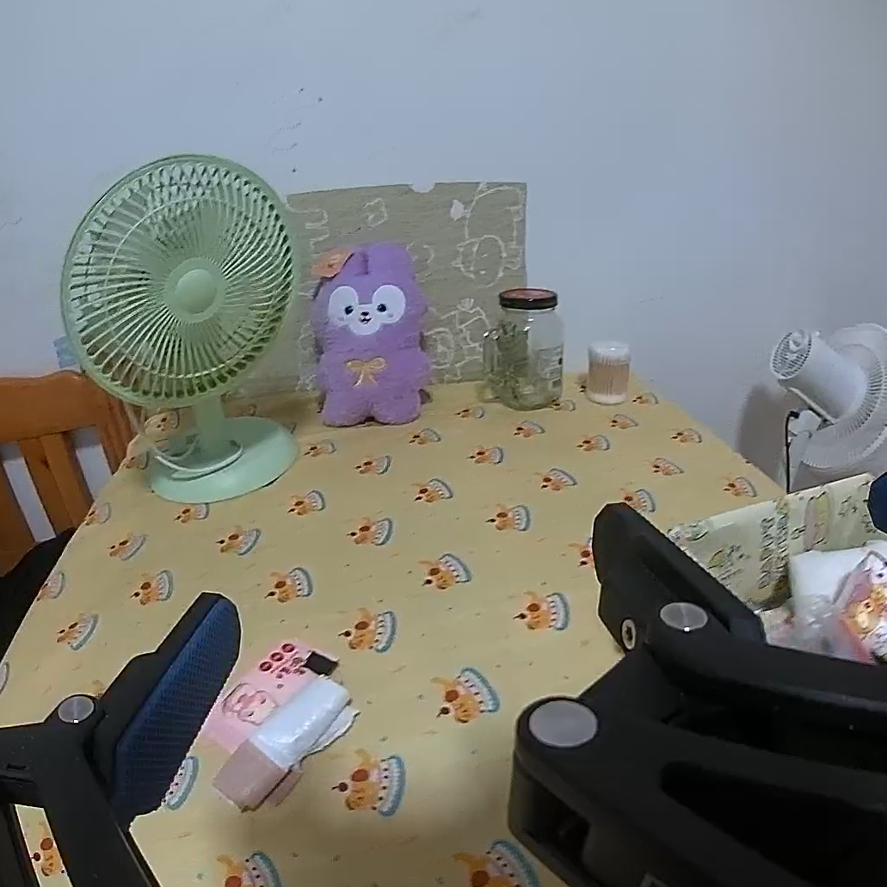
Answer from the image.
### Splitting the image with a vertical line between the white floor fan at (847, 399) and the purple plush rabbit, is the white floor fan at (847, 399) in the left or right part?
right

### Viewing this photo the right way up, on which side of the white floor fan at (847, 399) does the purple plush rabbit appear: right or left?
left

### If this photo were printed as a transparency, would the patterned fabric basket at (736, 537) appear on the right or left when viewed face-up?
right

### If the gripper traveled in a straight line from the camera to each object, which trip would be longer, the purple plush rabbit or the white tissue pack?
the purple plush rabbit

